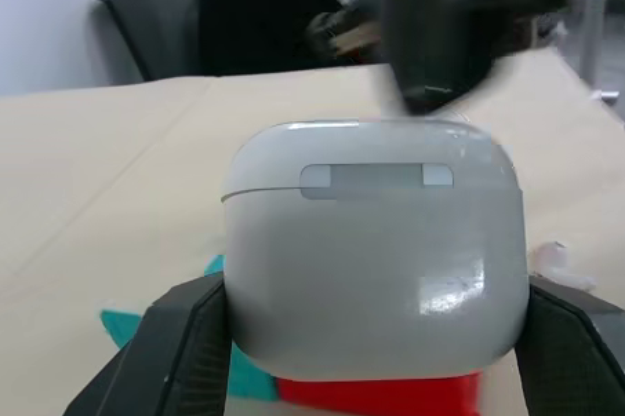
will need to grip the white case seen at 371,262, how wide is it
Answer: 50 millimetres
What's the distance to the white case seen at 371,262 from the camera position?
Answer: 87 millimetres
